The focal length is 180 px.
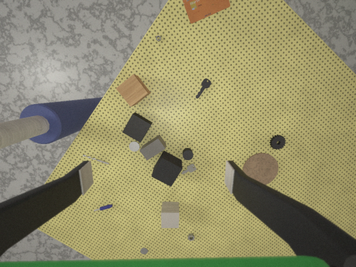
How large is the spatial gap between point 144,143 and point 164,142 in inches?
1.91

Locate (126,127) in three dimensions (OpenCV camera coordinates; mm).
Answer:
(-111, -13, 388)

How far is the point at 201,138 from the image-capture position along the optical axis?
0.425 meters

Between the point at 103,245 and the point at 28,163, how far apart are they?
1.142m

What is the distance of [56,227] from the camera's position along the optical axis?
47.6cm

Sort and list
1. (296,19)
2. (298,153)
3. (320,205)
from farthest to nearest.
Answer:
(320,205) > (298,153) > (296,19)

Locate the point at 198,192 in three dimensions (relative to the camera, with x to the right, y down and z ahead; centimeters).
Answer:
(5.2, 15.0, 45.8)

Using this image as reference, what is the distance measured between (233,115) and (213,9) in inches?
8.71

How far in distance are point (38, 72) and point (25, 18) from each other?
0.982 ft

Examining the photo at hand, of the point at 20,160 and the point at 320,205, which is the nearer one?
the point at 320,205

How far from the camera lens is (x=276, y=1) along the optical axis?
1.182ft

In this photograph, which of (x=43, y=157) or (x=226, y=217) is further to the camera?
(x=43, y=157)

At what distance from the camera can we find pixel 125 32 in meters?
1.073

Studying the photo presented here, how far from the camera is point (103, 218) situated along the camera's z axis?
47.1 centimetres

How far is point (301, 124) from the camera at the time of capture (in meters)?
0.421

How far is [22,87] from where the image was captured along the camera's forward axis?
113.6cm

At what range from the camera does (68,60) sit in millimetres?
1104
